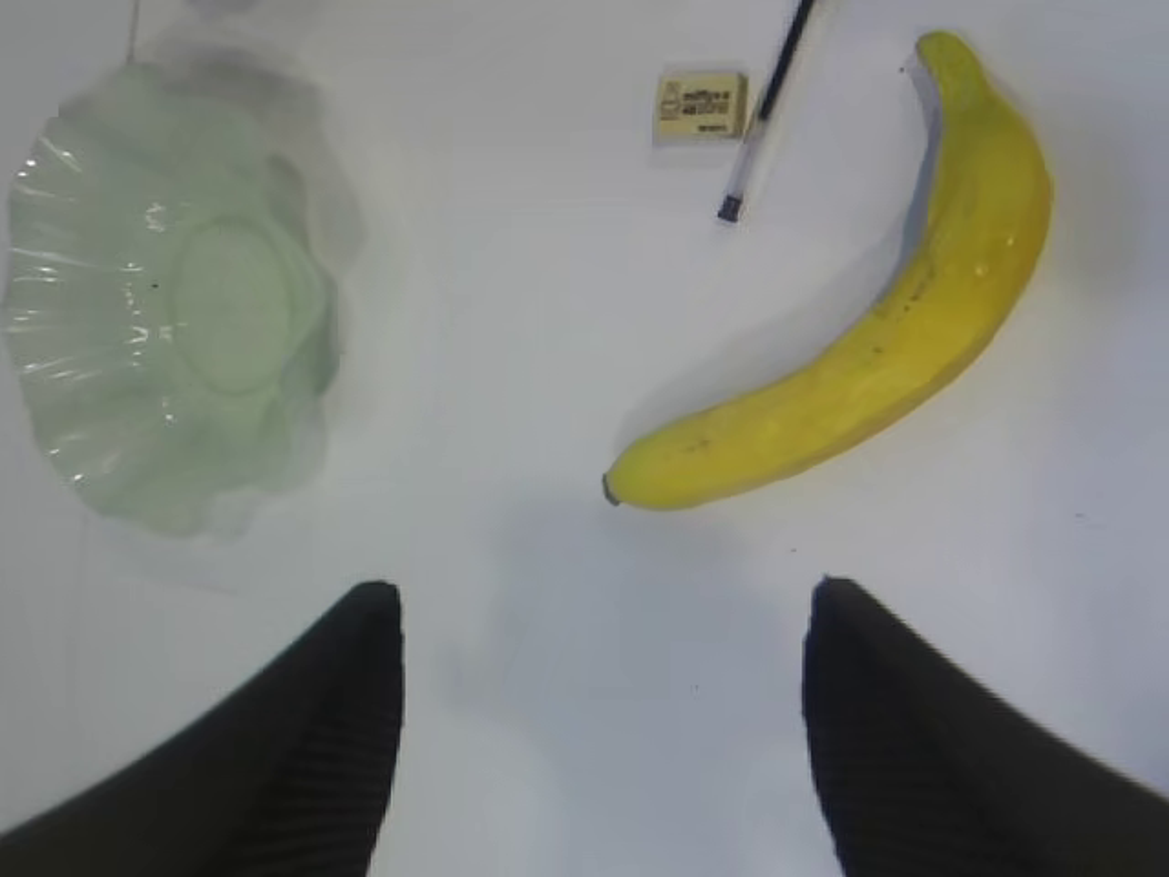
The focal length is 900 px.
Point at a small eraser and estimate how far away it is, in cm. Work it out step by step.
Position in the image: (698, 108)
Edges: (654, 105), (747, 105)
Apparent span = 747 − 654 = 93 px
Actual span ≈ 3.4 cm
Distance = focal length × actual span ÷ apparent span = 900 × 3.4 ÷ 93 = 32.9 cm
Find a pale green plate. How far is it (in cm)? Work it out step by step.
Position in the image: (73, 421)
Edges: (89, 92), (235, 504)
Apparent span = √((235 − 89)² + (504 − 92)²) = 437 px
Actual span ≈ 22.0 cm
Distance = focal length × actual span ÷ apparent span = 900 × 22.0 ÷ 437 = 45.3 cm
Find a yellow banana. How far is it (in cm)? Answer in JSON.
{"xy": [877, 329], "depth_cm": 28.2}
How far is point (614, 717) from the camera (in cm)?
38.8
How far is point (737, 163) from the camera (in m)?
0.335
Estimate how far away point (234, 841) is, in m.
0.068
